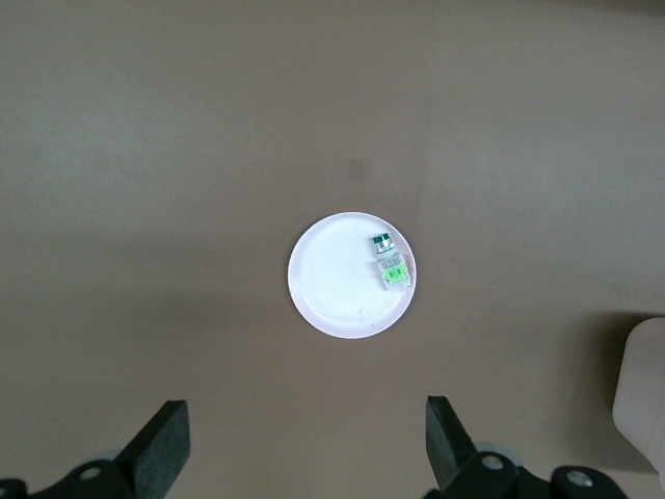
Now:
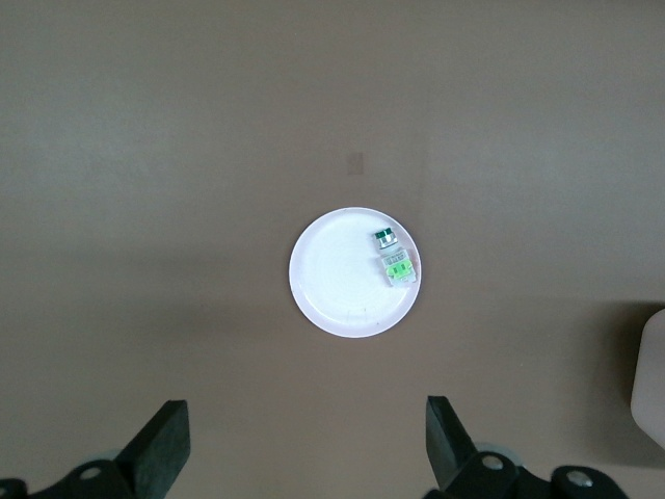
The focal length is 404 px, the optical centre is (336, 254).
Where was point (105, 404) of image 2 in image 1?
[103, 397]
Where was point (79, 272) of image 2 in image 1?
[81, 267]
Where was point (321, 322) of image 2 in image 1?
[318, 323]
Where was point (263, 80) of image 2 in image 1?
[268, 85]
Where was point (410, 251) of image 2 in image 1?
[406, 256]
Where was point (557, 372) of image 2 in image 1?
[544, 377]
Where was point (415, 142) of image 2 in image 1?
[414, 151]
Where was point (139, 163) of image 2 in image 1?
[144, 162]
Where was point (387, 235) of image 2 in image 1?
[384, 240]
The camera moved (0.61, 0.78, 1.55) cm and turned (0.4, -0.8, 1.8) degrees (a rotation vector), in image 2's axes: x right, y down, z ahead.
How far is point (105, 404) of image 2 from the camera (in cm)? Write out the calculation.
Same point in image 1: (103, 397)
Lens distortion: small
With the camera's turn undone = (103, 397) rotated by (-0.4, 0.8, -1.8) degrees = (114, 406)
Disparity in x = 114 − 105 = 9 px, too small to triangulate
Depth by eye ≈ 60.5 cm
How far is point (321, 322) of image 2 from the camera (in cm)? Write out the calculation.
Same point in image 1: (318, 323)
Lens distortion: small
With the camera's turn undone = (318, 323) rotated by (-0.4, 0.8, -1.8) degrees = (326, 326)
Disparity in x = 326 − 321 = 5 px, too small to triangulate
Depth by eye ≈ 58.0 cm
